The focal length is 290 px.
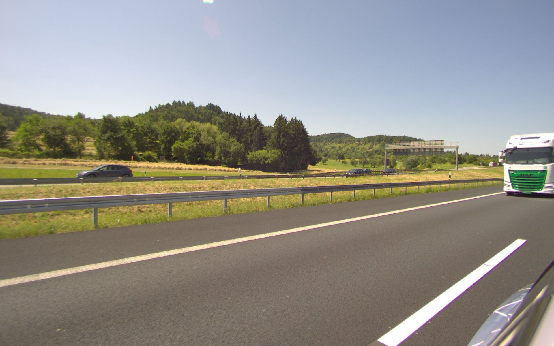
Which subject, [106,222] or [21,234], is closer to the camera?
[21,234]

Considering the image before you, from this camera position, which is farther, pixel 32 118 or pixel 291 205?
pixel 32 118

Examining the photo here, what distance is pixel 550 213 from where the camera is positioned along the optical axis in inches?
403

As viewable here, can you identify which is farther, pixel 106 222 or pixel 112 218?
pixel 112 218

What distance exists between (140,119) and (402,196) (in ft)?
257

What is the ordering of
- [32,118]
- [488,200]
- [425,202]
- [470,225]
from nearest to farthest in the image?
[470,225]
[425,202]
[488,200]
[32,118]

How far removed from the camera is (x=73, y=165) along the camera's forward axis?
44.8 metres

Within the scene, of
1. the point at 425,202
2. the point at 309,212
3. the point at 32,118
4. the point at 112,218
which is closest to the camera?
the point at 112,218

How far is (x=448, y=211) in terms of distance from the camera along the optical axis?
10308 mm

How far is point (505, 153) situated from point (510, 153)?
655 mm

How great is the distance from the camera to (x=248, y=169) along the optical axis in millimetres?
71715

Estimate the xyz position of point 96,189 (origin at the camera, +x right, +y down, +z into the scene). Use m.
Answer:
(-6.87, 0.75, 11.14)

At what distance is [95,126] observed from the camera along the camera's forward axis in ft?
208

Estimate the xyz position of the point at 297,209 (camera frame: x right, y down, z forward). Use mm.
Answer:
(926, 1433, 10798)

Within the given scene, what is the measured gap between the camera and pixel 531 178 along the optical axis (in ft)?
56.8

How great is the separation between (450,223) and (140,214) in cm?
935

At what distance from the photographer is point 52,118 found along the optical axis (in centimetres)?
5315

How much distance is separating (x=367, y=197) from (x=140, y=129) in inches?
2817

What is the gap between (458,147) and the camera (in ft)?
251

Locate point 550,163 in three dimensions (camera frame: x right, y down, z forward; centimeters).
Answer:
(1616, -34, 1670)

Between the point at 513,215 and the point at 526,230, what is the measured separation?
310 centimetres

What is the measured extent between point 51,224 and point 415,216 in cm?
1039

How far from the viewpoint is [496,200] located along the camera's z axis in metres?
14.2
